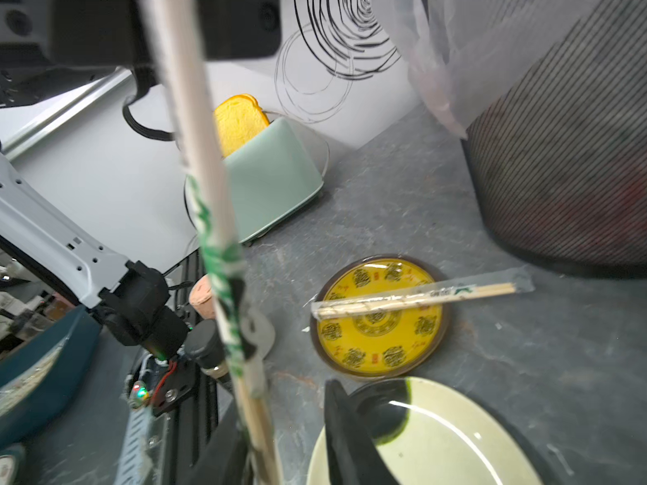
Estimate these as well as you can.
(1) Which way is the yellow patterned plate located at x=370, y=346 from the fingertips, left or right, and how far, in mm? A rough figure will do. Tell me briefly.
Solution: 81 mm right or so.
(2) Guess how far the yellow patterned plate located at x=370, y=346 is from the lens. Answer in mm. A rough figure will do. Tell me briefly.
Solution: That's 286 mm.
(3) I'm aiming for the cream plate located at x=442, y=442: left or right from here? Tell me briefly.
Solution: Easy: right.
(4) Robot, how far up or down in your own frame do you need to shift to line up with the cream plate located at x=442, y=442, in mm? A rough figure will do. Tell me briefly.
Solution: I'd say 128 mm down.
(5) How far does the camera sit from the cream plate located at x=442, y=442, in mm? A rough figure will do. Tell me briefly.
Solution: About 202 mm.
